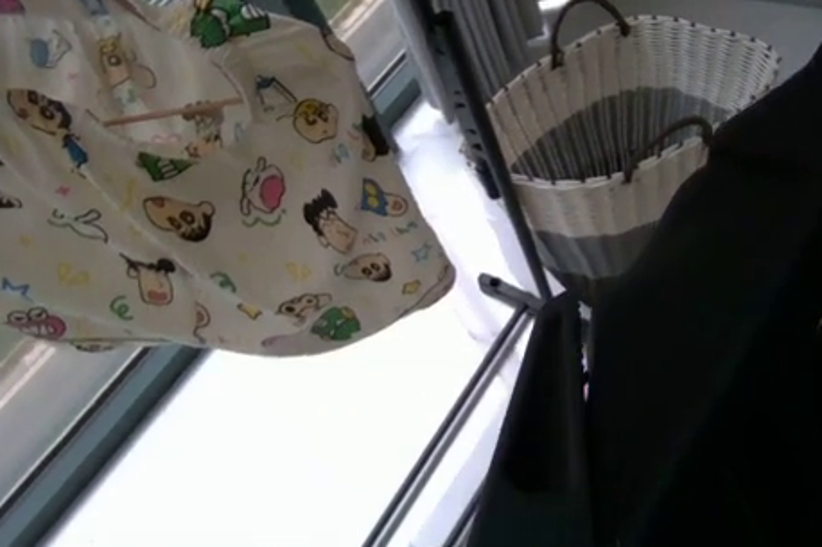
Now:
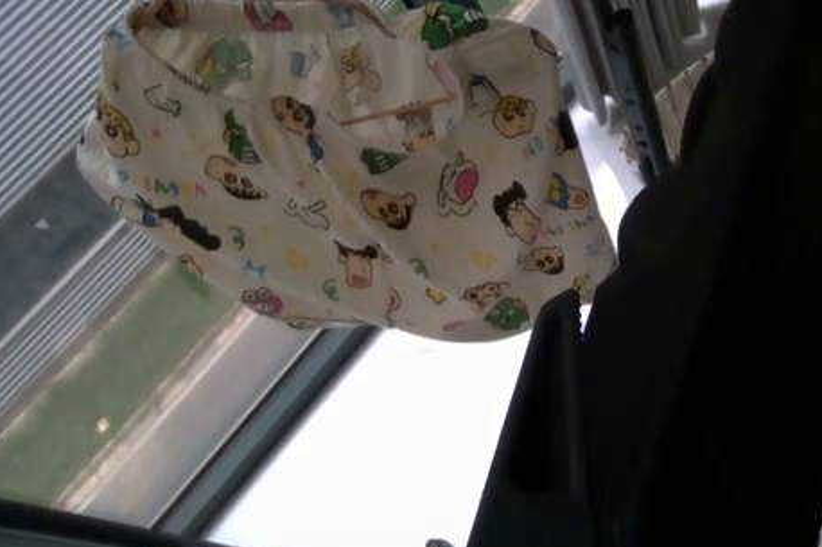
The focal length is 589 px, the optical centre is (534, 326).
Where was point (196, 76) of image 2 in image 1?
out of view
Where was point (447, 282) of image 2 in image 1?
[259, 296]
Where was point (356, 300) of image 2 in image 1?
[155, 318]
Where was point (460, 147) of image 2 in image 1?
[260, 153]
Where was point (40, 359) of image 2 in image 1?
out of view
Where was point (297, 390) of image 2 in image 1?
[117, 413]
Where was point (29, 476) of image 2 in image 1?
out of view
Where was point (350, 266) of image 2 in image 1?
[144, 281]
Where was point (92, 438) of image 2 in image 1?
out of view
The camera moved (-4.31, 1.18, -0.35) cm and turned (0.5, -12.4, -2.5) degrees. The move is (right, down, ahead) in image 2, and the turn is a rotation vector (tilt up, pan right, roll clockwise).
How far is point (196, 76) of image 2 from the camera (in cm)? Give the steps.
Same point in image 1: out of view, so can't triangulate
Depth: about 43.1 cm
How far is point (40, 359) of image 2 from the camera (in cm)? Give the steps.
Same point in image 1: out of view, so can't triangulate
Depth: about 116.6 cm
